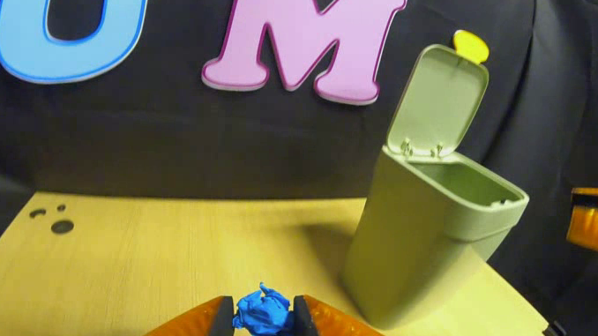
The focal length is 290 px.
Prompt: What's the camera's distance to pixel (168, 202)? Roughly is fine.
Response: 584 mm.

Prompt: What's the camera's distance to pixel (252, 177)? Roughly is fine.
Response: 577 mm.

Prompt: What's the camera's distance to pixel (203, 44)? Roughly is fine.
Response: 381 mm.

Prompt: What's the camera's distance to pixel (365, 253)? Roughly is fine.
Response: 421 mm.

Prompt: What's the camera's distance to pixel (414, 233)? Roughly is fine.
Response: 321 mm.

Prompt: What's the camera's distance to pixel (222, 265)? Roughly is fine.
Response: 448 mm.

Prompt: If I'm looking through this camera, how far away is pixel (265, 283)? Roughly is fine.
Response: 431 mm.

